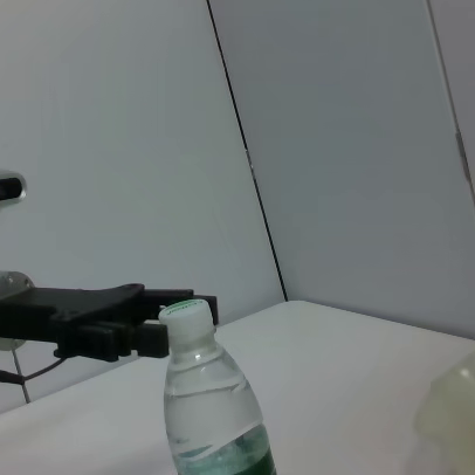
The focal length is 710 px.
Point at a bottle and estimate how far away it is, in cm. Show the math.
Pixel: (217, 433)
Opposite edges: (164, 403), (247, 383)
Apparent size = √((247 − 164)² + (403 − 383)²) = 85 px
Real size ≈ 5.3 cm
Distance = focal length × real size / apparent size = 710 × 5.3 / 85 = 44.3 cm
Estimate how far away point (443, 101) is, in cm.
67.6
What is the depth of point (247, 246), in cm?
104.0
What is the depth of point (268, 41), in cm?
90.1
